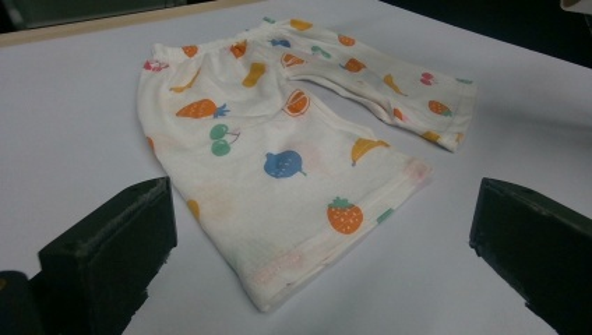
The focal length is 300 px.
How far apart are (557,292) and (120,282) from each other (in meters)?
0.09

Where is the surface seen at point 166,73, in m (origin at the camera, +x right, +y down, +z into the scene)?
(-0.124, -0.090, 0.289)

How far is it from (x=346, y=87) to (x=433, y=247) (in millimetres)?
181

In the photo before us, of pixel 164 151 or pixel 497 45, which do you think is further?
pixel 497 45

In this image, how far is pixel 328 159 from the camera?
23.2cm

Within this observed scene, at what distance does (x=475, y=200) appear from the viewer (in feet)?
0.73

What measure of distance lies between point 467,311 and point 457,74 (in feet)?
1.03

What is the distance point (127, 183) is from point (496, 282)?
0.24m

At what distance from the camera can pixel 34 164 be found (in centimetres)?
19.9

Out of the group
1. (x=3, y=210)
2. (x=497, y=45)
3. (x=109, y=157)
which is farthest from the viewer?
(x=497, y=45)

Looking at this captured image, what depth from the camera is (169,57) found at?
306 millimetres

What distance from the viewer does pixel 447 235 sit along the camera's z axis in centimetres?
19.8

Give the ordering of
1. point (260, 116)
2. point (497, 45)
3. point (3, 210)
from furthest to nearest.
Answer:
point (497, 45)
point (260, 116)
point (3, 210)

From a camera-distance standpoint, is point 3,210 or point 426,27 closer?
point 3,210

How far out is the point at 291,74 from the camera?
31.6 centimetres

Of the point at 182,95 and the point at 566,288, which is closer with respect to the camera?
the point at 566,288

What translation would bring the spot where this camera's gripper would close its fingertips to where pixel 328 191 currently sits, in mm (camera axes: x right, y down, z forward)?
(13, 9, 96)

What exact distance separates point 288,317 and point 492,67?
43.3 cm

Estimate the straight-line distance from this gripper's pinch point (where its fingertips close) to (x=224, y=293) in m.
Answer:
0.08

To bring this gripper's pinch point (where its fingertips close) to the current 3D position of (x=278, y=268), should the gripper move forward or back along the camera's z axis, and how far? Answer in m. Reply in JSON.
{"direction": "forward", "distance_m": 0.049}

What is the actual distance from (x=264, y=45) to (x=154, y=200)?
0.32m

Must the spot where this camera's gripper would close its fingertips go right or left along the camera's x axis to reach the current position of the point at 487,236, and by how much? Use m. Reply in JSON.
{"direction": "right", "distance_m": 0.044}

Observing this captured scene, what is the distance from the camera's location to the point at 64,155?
208mm

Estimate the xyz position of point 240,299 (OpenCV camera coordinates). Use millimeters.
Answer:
(-28, 66, 152)

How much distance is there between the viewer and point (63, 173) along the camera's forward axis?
0.644 ft

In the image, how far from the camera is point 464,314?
0.16 meters

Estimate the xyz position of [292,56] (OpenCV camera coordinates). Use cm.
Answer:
(-0.4, -11.9, 32.5)
